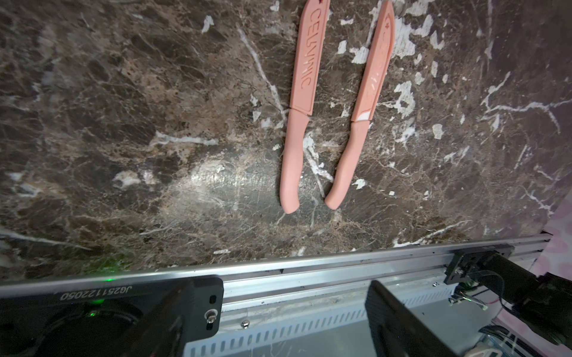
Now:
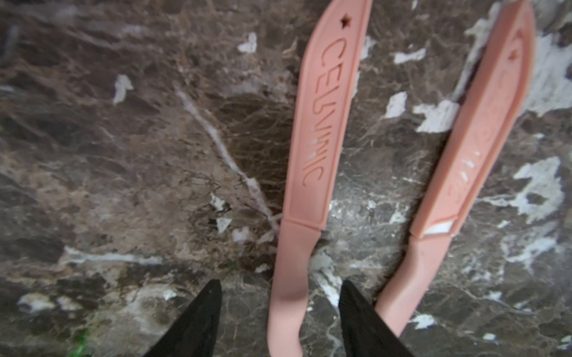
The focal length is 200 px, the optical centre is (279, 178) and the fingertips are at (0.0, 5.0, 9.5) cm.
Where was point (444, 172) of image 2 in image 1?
[364, 84]
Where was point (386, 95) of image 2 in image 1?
[337, 41]
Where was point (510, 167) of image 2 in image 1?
[392, 85]
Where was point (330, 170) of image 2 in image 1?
[314, 80]
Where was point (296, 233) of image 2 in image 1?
[297, 117]
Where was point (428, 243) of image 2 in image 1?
[359, 124]
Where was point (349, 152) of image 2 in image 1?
[321, 72]
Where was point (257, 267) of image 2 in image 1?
[273, 146]
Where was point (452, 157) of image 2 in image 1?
[367, 76]
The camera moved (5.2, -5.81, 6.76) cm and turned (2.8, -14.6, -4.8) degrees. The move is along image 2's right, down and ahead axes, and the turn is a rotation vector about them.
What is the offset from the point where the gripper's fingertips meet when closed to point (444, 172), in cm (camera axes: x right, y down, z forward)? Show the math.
Same point in image 1: (364, 84)
Lens distortion: small, but non-square pixels can throw off triangulation
Estimated depth ~ 8.4 cm
Right of the camera = (x - centre x) * depth / focal length = (444 - 279) * 8.4 / 200 = 6.9 cm
Down from the camera = (y - centre y) * depth / focal length = (172 - 178) * 8.4 / 200 = -0.3 cm
Offset = (right, down, depth) - fingertips = (6.9, -0.3, 8.4) - (0.0, 5.0, 9.5) = (6.9, -5.3, -1.1) cm
Between the fingers? no
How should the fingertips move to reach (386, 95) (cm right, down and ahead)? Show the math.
Same point in image 1: (337, 41)
Lens distortion: small, but non-square pixels can throw off triangulation
Estimated depth ~ 7.8 cm
Right of the camera ~ 4.2 cm
Down from the camera ~ -3.0 cm
Offset = (right, down, depth) - fingertips = (4.2, -3.0, 7.8) - (0.0, 5.0, 9.5) = (4.2, -8.0, -1.7) cm
Between the fingers? no
